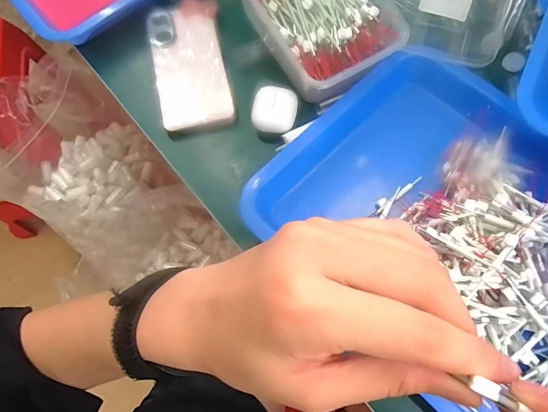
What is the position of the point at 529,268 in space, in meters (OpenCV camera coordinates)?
(0.190, 0.046, 0.248)

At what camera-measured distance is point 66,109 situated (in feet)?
2.923

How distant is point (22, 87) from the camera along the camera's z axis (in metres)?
0.863

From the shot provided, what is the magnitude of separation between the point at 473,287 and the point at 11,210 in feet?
4.125

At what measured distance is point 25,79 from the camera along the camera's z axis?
2.932 feet

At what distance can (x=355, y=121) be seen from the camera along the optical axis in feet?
1.163

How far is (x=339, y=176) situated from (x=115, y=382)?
0.258 meters

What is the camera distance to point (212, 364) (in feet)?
0.464

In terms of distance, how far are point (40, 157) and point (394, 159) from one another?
0.879 metres

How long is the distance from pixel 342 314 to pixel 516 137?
0.335 meters

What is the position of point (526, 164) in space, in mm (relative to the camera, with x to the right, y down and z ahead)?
(244, -39, 328)

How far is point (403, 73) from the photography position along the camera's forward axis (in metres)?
0.359

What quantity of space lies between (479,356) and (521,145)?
0.998ft

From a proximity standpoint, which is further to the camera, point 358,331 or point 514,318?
point 514,318

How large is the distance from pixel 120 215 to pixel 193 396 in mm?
489

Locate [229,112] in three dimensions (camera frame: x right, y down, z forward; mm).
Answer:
(-47, -100, 391)

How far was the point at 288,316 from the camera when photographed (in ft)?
0.333

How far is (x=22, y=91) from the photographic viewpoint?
0.860 meters

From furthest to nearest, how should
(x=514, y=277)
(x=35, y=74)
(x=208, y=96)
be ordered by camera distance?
(x=35, y=74) → (x=208, y=96) → (x=514, y=277)

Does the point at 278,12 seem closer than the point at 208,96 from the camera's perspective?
Yes

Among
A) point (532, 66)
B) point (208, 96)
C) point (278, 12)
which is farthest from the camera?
point (208, 96)

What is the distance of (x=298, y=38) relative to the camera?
0.336 meters

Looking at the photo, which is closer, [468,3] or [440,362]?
[440,362]
